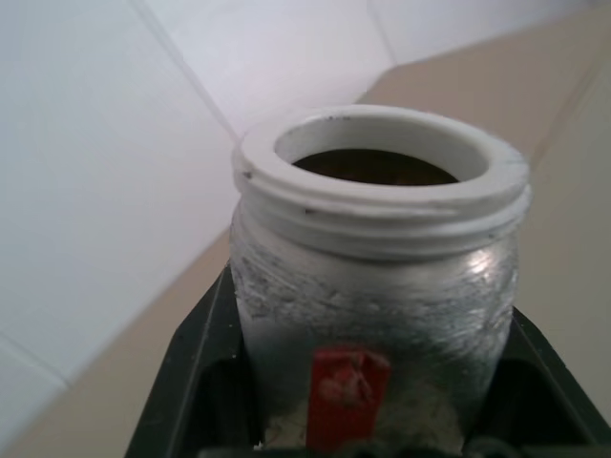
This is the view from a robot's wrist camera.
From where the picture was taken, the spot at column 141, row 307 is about 21.8 in away.
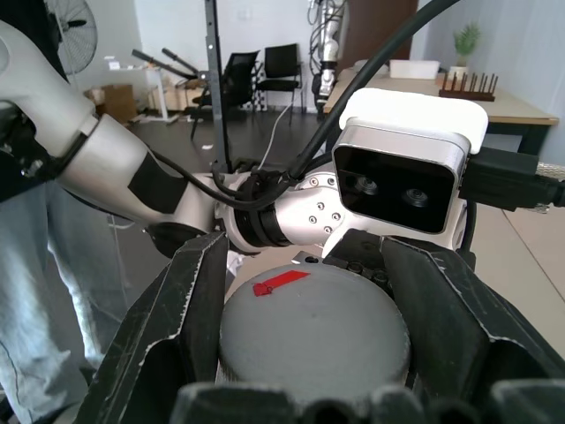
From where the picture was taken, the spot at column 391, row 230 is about 6.3 in away.
